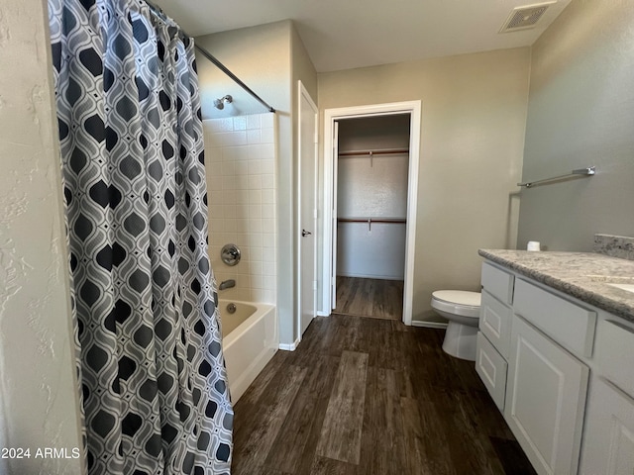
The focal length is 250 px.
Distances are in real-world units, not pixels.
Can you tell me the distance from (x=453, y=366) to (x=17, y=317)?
2.10 metres

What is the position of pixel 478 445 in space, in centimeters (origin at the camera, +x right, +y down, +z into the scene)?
(74, 95, 114)

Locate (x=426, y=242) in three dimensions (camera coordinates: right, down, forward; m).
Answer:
(1.00, 0.05, 2.28)

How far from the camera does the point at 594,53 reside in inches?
53.5

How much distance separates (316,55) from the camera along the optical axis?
210cm

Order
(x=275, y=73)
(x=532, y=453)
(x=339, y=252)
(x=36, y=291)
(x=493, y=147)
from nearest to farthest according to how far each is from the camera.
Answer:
(x=36, y=291), (x=532, y=453), (x=275, y=73), (x=493, y=147), (x=339, y=252)

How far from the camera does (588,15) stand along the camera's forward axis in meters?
1.40

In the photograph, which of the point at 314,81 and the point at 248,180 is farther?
the point at 314,81

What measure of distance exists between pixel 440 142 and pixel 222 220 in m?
1.95

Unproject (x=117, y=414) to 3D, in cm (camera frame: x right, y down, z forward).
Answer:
(-57, 50, 71)

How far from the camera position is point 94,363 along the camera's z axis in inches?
27.3

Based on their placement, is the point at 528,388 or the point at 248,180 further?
the point at 248,180

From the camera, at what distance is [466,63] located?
81.4 inches

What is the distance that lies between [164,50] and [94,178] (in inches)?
22.7

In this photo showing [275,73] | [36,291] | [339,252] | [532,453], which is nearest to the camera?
[36,291]

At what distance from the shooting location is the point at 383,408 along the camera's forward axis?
4.46 feet

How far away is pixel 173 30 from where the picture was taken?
939mm

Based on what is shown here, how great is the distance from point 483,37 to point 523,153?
3.07ft

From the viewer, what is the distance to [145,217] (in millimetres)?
798

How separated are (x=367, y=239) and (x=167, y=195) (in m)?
3.31

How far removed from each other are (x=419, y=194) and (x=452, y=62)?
1.10m

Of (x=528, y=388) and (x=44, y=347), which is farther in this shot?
(x=528, y=388)

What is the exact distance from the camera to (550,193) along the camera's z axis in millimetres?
1691
